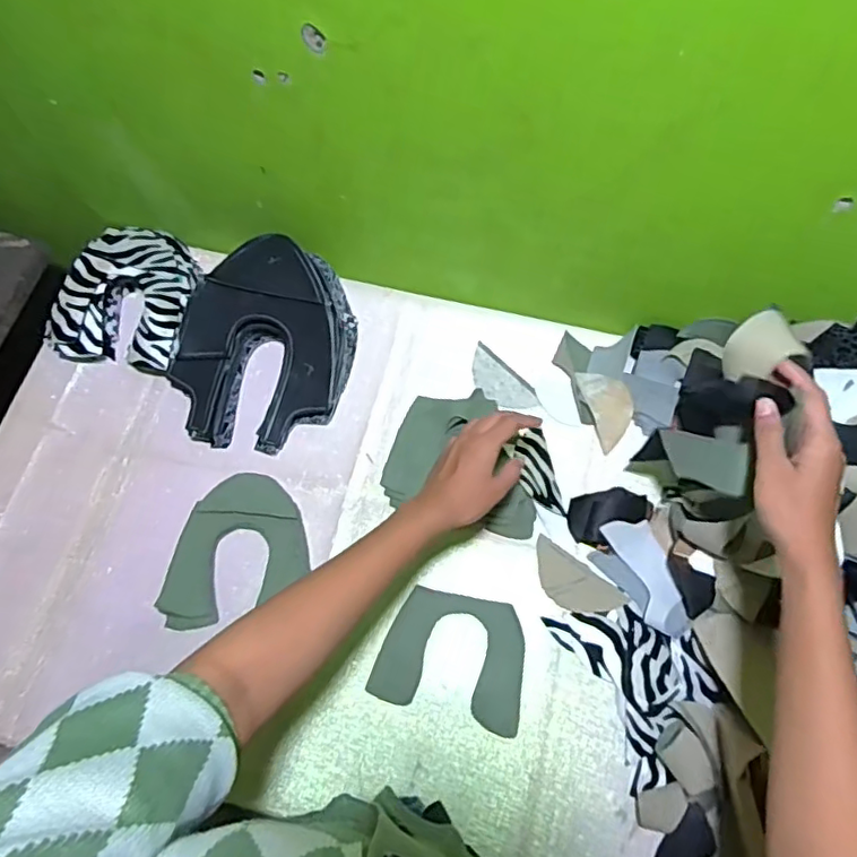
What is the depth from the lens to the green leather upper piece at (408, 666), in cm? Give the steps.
Edges: (374, 663), (520, 707)
True size across the view ≈ 15.7 cm
Size in pixels = √((520 - 374)² + (707 - 663)²) = 152 px
Focal length ≈ 650 px
Distance from the camera = focal length × true size / size in pixels = 650 × 15.7 / 152 = 67.1 cm
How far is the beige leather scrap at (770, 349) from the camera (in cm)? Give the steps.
Edges: (722, 373), (792, 330)
True size across the view ≈ 6.6 cm
Size in pixels = √((792 - 722)² + (373 - 330)²) = 82 px
Distance from the camera = focal length × true size / size in pixels = 650 × 6.6 / 82 = 52.3 cm
